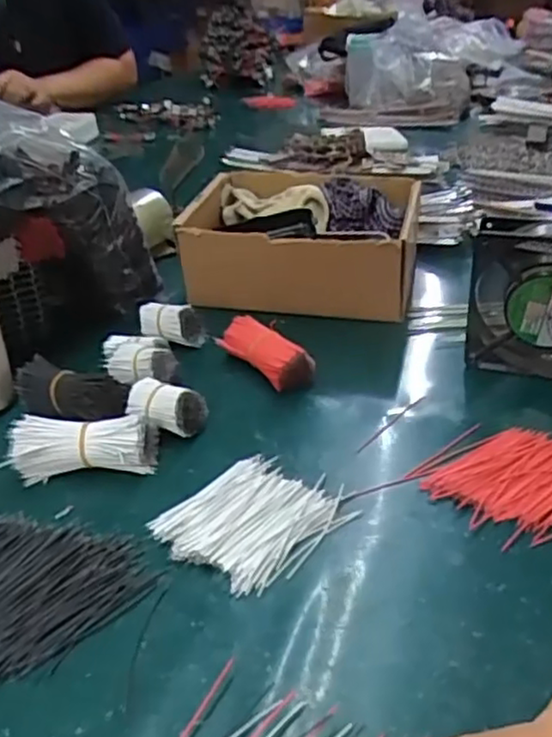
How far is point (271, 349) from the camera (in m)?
0.551
